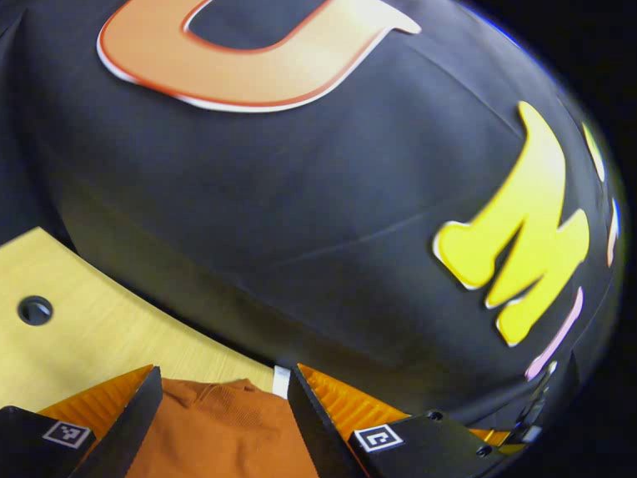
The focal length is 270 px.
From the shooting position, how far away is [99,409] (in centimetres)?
5.4

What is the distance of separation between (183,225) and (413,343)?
319 millimetres

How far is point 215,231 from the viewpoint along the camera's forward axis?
0.762ft

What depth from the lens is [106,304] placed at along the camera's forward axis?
322 millimetres

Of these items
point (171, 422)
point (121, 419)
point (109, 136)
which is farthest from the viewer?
point (171, 422)

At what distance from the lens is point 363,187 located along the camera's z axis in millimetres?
226

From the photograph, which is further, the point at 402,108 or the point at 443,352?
the point at 443,352

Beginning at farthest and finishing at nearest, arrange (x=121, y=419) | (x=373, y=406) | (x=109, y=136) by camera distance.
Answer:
(x=109, y=136) → (x=373, y=406) → (x=121, y=419)

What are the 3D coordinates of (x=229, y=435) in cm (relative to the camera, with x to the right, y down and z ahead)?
(-10.6, 33.4, 28.3)

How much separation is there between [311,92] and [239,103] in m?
0.059

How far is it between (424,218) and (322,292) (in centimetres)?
13.2

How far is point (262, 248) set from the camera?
0.796 feet

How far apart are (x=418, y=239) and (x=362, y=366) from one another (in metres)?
0.223

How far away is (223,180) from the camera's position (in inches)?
8.30

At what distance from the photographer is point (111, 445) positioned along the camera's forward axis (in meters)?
0.039

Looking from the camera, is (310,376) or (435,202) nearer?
(310,376)

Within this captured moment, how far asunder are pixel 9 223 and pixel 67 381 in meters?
0.338

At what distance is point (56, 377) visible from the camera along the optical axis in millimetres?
167

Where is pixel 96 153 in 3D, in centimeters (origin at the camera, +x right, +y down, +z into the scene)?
(-20.5, -10.6, 18.2)

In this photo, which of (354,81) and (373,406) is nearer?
(373,406)

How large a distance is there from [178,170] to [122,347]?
0.321 metres

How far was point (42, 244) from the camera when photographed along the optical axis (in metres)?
0.289

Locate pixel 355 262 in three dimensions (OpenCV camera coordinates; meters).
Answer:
(0.036, 0.024, 0.253)
